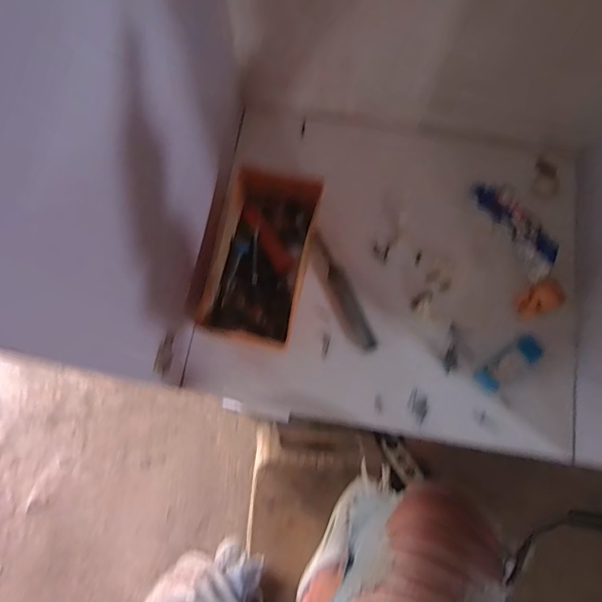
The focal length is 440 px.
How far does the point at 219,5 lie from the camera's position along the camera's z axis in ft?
1.696

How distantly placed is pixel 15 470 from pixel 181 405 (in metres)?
0.564

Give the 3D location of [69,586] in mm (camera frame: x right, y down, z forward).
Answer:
(-712, 879, 1354)

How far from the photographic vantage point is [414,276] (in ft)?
2.141

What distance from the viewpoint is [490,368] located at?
60.2 centimetres

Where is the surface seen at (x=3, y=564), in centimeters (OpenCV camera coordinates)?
(-92.5, 82.0, 136.8)

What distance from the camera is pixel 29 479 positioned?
137.5cm

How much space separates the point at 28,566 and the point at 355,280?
56.87 inches

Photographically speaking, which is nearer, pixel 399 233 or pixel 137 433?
pixel 399 233

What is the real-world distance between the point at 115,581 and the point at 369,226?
4.435ft

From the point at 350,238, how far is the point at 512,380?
0.997ft

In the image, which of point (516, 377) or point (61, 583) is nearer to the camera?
point (516, 377)

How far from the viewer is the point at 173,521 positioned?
134.3 cm

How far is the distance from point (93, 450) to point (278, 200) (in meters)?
1.177

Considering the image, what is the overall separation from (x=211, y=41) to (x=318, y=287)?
338 mm

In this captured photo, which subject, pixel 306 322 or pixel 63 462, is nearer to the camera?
pixel 306 322

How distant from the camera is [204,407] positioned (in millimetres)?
1424

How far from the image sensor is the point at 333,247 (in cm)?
66.3

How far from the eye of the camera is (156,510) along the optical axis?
1.361m

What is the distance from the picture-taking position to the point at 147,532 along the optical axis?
1.348 m

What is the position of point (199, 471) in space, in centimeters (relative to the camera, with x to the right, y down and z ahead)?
(-32.1, 53.8, 139.0)
